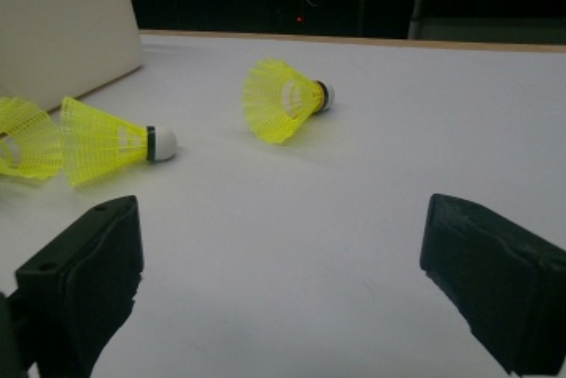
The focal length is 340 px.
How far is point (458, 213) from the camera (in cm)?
8.4
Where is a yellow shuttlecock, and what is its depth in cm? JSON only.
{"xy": [283, 98], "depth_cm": 30.0}
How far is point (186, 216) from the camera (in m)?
0.219
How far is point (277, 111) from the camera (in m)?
0.296
